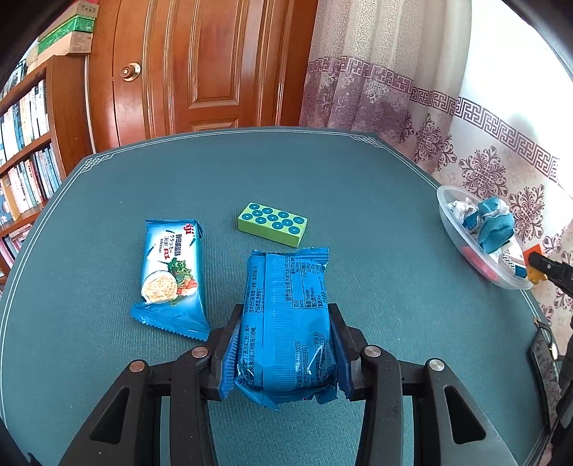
**Quick one: depth of the point at (438, 281), in mm? A rough figure will do.**
193

**Report the depth value at the point at (361, 250). Report lengths in mm. A rough figure will do.**
210

**What depth does the camera see the point at (133, 261) at, in mm? A rough figure will do.**
165

**Now find how far the point at (261, 188) is from the point at (122, 352). Report lengths in mm. A rough figure will do.**
229

**Compute the depth of the point at (261, 188) in camera coordinates. Report lengths in mm. A rough figure will do.**
263

